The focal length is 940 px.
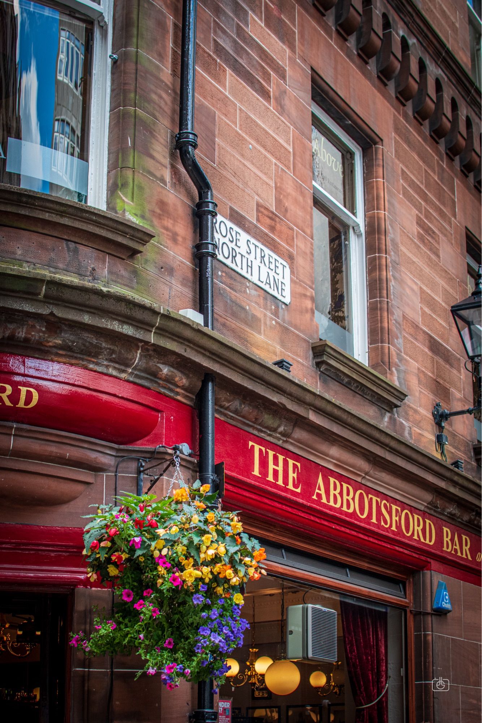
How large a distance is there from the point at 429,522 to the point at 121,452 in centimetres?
425

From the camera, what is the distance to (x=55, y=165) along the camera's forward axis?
6.24m

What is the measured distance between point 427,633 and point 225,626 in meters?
4.37

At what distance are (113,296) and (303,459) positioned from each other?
2.54 m

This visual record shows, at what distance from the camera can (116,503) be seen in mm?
5613

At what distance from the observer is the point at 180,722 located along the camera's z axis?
18.0ft

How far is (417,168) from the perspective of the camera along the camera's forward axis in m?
10.3

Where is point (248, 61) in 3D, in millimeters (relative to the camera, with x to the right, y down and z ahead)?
(64, -2458, 7738)

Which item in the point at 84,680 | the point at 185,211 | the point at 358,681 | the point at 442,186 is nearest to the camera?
the point at 84,680

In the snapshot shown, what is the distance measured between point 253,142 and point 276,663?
14.6 ft

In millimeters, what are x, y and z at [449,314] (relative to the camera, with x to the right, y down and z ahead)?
(2278, -511, 10289)

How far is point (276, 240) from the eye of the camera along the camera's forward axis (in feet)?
24.9

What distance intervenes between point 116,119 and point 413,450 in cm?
393

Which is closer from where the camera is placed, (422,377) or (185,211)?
(185,211)

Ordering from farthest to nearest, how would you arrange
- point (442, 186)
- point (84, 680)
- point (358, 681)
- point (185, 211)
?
1. point (442, 186)
2. point (358, 681)
3. point (185, 211)
4. point (84, 680)

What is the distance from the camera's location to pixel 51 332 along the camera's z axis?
213 inches

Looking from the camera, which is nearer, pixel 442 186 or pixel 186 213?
pixel 186 213

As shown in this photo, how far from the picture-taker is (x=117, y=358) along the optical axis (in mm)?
5684

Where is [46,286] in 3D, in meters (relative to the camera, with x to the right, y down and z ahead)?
(-1.08, -0.42, 5.25)

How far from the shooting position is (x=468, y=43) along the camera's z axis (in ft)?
39.7

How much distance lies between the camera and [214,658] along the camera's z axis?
15.7 ft

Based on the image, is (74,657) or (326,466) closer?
(74,657)

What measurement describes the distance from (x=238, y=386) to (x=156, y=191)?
1440mm
